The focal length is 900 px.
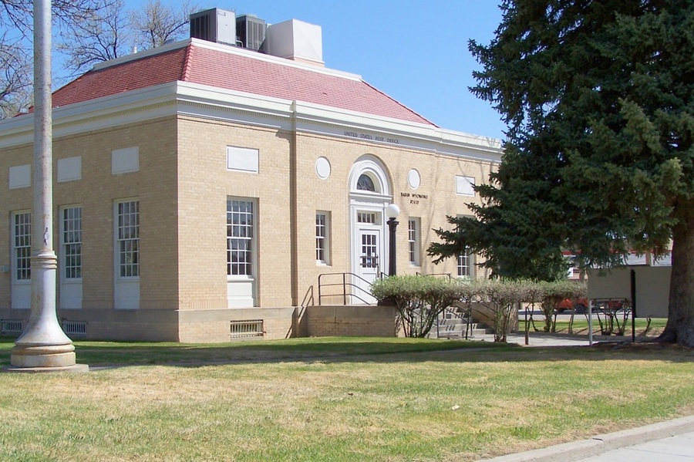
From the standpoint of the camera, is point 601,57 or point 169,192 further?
point 169,192

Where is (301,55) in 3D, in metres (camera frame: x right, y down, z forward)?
(-1.59, -6.09, 31.00)

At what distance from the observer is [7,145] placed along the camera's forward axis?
28797mm

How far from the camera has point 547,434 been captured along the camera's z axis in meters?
9.12

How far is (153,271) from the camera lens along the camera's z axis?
24.2 m

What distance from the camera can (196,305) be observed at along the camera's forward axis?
2392 centimetres

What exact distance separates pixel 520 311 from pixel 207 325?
1937 cm

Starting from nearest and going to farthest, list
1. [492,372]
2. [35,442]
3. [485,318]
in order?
[35,442]
[492,372]
[485,318]

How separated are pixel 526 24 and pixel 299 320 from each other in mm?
11474

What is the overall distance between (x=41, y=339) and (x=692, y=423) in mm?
9143

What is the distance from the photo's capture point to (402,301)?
23719 mm

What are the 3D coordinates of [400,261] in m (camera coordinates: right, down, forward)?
(1.74, 1.00, 29.09)

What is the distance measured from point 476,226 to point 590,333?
4774mm

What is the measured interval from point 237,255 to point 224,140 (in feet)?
10.6

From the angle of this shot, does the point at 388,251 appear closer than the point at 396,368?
No

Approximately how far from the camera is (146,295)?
24.4 m

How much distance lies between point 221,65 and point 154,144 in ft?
13.8

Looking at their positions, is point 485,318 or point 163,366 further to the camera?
point 485,318

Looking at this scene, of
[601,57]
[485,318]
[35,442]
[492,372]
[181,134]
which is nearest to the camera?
[35,442]

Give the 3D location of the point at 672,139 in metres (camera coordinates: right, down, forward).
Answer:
(6.24, -1.75, 17.20)

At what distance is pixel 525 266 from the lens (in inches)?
698

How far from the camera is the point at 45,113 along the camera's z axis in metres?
13.7

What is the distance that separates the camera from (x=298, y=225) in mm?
26344
